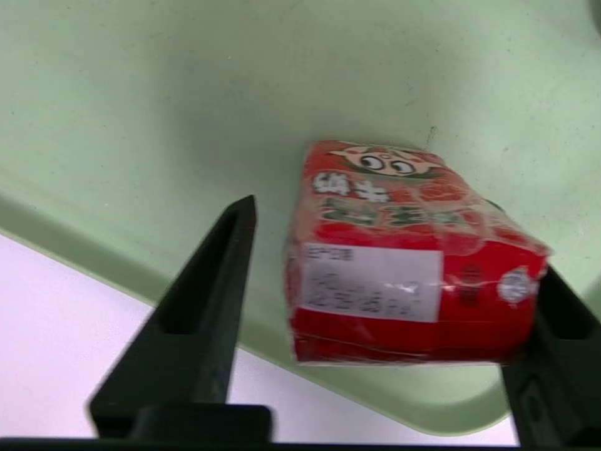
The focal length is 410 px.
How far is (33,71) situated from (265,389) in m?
0.163

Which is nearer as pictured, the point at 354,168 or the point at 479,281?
the point at 479,281

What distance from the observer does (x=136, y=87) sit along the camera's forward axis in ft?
0.484

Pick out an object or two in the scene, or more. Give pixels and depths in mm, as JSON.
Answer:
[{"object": "red carton", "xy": [407, 263], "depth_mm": 70}]

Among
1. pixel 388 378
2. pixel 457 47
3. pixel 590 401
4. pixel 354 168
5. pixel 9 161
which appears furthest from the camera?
pixel 388 378

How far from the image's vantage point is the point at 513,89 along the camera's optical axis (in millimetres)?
143

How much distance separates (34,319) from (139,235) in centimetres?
6.8

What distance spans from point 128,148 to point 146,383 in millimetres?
111

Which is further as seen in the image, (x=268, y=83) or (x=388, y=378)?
(x=388, y=378)

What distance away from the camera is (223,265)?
95 mm

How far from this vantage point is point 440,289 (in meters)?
0.071

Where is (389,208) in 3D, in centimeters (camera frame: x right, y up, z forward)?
(1.9, 0.4, 8.5)

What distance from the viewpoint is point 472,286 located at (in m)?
0.071

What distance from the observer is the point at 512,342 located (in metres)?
0.075

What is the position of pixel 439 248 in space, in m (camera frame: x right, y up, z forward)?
(0.025, -0.004, 0.071)

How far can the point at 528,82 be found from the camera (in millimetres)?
142

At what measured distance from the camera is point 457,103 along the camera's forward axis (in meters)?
0.145

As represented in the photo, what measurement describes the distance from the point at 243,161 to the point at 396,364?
10.2 cm
